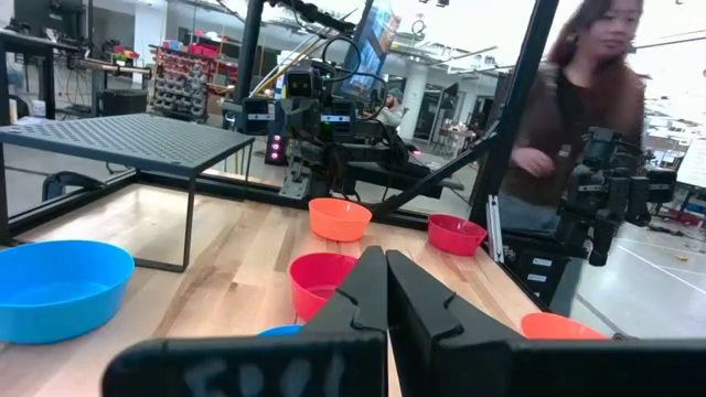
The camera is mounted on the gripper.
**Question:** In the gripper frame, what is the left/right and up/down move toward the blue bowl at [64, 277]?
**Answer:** left: 11.9 inches / down: 5.3 inches

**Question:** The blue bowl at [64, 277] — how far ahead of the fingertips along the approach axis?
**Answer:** about 8.2 inches

